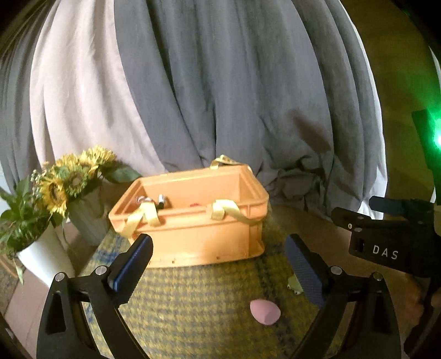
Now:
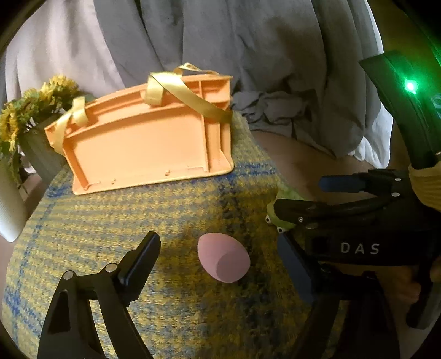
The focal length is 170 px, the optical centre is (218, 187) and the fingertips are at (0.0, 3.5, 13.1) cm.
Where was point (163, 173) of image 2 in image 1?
[215, 257]
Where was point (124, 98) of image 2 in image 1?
[192, 212]
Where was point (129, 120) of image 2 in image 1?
[194, 226]
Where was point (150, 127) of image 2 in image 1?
[210, 230]
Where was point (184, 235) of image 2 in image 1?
[238, 300]
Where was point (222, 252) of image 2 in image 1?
[266, 310]
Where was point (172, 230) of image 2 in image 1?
[230, 297]
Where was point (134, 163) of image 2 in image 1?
[193, 250]
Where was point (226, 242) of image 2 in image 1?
[268, 305]
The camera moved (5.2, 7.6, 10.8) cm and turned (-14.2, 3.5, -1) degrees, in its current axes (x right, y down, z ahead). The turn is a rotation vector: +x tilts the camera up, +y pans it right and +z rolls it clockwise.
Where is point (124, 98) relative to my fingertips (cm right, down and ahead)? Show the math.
Match in image 1: (192, 212)
Lens distortion: too large to triangulate
Depth ≈ 15.5 cm
Right of the camera ≈ -10.9 cm
Down from the camera ≈ -10.4 cm
From the fingertips = (right, down, depth) - fingertips = (-10.9, -10.4, 15.5) - (0.0, 3.5, 13.1) = (-10.9, -13.9, 2.4) cm
Between the fingers? no
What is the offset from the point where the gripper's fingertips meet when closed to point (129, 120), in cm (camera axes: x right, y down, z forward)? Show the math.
Match in image 1: (194, 226)
Lens distortion: too large to triangulate
Depth ≈ 17.9 cm
Right of the camera ≈ -11.1 cm
Down from the camera ≈ -8.4 cm
From the fingertips = (right, down, depth) - fingertips = (-11.1, -8.4, 17.9) - (0.0, 3.5, 13.1) = (-11.1, -11.9, 4.8) cm
Between the fingers? no
